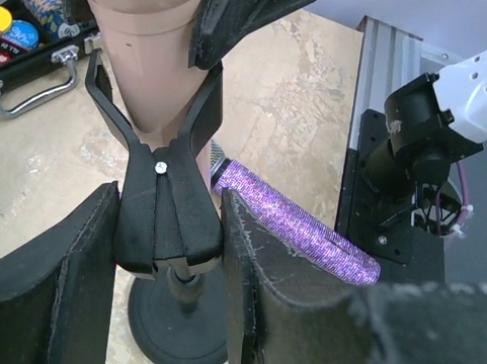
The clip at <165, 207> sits 1.8 cm from the gripper's fingertips.
